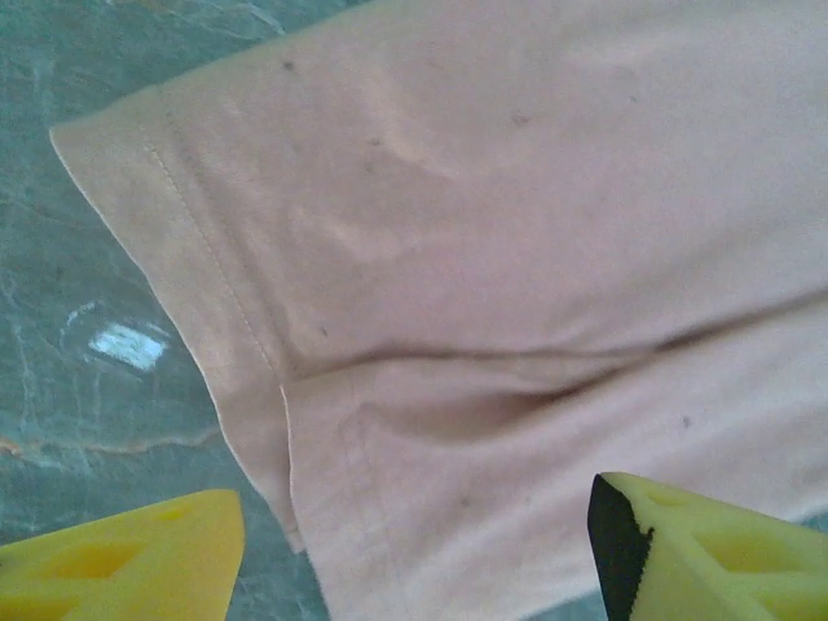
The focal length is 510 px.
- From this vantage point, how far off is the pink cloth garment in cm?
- approx. 15.5 centimeters
